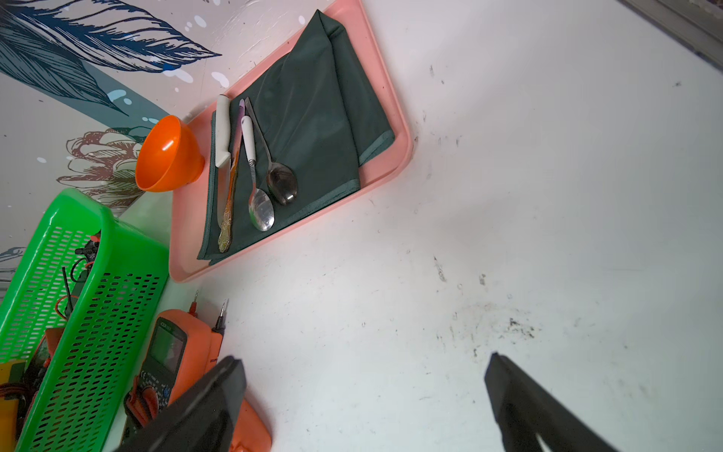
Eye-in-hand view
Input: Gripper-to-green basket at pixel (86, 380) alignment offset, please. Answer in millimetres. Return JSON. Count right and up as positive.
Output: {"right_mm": -349, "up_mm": -219}
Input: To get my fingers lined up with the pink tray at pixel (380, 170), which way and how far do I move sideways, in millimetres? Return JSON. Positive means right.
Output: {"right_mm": 16}
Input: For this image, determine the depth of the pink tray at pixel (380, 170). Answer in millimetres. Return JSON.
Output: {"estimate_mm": 262}
